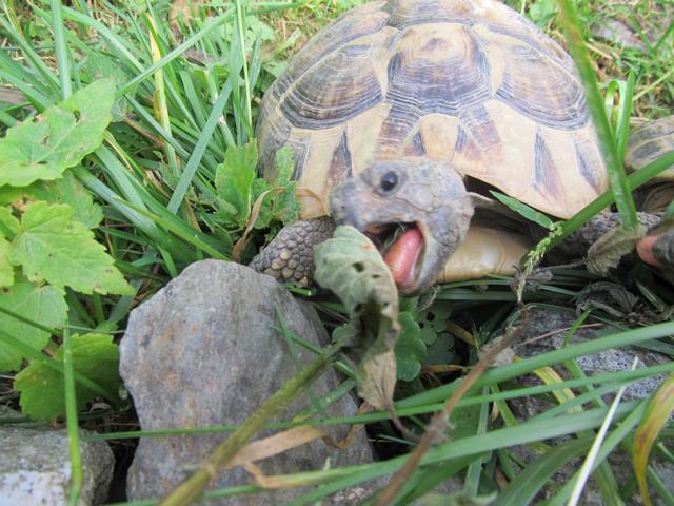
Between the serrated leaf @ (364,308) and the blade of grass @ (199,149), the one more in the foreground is the serrated leaf.
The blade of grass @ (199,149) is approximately 0.5 centimeters in width.
